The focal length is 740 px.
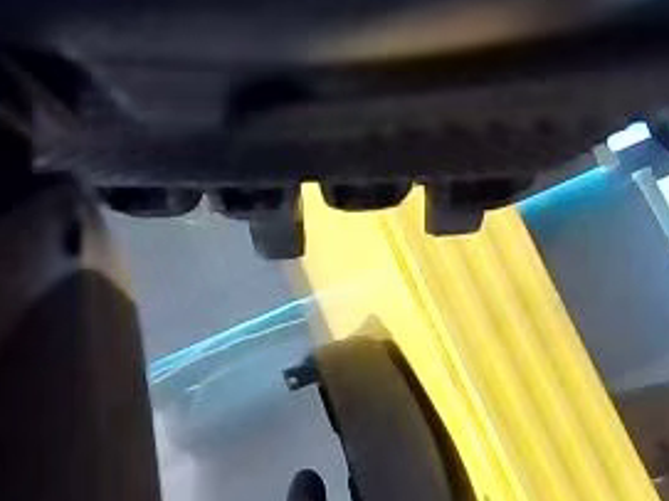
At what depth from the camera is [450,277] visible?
26.3 cm

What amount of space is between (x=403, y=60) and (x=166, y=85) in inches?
0.68

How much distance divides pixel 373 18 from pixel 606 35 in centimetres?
1.7

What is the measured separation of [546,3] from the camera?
0.053m

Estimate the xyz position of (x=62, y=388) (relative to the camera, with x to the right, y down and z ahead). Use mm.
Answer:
(-19, 10, 51)

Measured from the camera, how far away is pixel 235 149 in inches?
2.75

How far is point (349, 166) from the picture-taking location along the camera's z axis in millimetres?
79

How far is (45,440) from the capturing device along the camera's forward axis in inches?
1.90

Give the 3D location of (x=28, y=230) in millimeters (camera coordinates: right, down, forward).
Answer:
(-20, -1, 48)

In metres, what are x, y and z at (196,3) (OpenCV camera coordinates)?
(-0.009, -0.015, 0.049)

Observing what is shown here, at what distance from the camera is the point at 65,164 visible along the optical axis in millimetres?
69

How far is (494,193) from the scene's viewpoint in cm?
10.8

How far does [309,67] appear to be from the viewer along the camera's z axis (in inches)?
2.17

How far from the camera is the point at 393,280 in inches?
11.15
